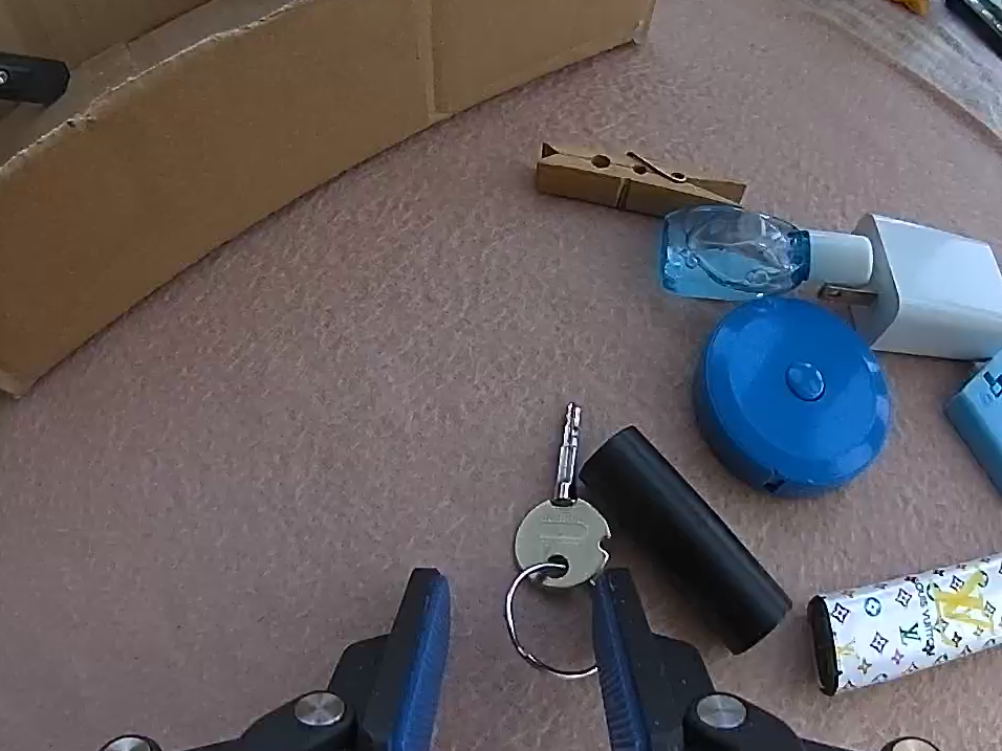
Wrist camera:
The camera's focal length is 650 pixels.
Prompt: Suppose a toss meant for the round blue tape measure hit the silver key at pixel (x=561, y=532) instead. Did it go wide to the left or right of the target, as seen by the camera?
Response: Left

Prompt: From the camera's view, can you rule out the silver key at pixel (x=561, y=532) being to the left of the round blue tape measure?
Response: No

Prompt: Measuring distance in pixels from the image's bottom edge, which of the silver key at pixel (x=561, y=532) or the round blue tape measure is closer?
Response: The silver key

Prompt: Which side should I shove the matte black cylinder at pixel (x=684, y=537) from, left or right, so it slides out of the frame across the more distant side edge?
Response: Right

